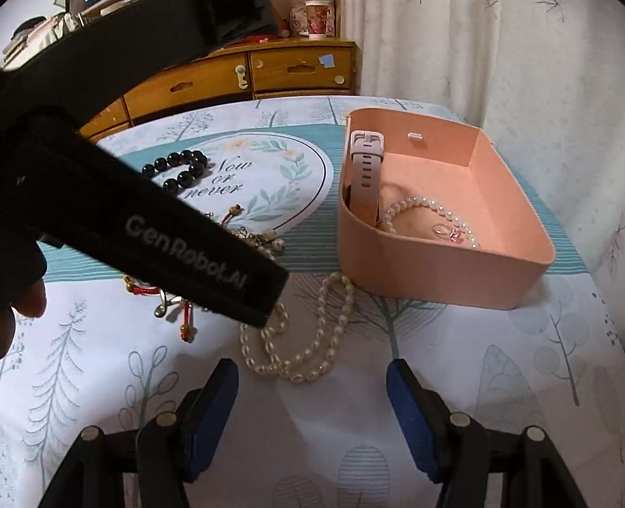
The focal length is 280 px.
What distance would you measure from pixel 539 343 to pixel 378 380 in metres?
0.111

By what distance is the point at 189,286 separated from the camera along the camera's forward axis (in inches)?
2.67

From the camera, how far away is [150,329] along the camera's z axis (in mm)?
142

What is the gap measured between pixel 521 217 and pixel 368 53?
2.466ft

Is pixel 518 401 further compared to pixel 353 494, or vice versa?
pixel 518 401

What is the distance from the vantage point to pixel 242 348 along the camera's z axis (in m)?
0.134

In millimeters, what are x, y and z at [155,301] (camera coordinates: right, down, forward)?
(-99, 27, 155)

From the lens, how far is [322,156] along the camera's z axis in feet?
0.868

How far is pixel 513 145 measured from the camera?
272 millimetres

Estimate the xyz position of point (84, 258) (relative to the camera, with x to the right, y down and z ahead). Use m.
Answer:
(-0.200, -0.004, 0.188)

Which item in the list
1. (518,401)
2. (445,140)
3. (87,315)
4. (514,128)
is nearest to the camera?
(518,401)

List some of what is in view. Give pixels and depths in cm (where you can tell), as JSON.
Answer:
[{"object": "pink box", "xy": [449, 272], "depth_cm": 13.0}, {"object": "white curtain", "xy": [449, 42]}, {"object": "pearl necklace", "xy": [302, 336]}, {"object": "tablecloth", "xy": [357, 502], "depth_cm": 8.3}]

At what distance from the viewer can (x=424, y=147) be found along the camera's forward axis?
252 millimetres

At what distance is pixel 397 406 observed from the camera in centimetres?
9.5

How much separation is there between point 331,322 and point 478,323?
0.087m

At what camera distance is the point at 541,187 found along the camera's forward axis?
237mm

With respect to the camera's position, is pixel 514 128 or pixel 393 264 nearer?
pixel 393 264

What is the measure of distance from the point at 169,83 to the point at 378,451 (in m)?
1.116
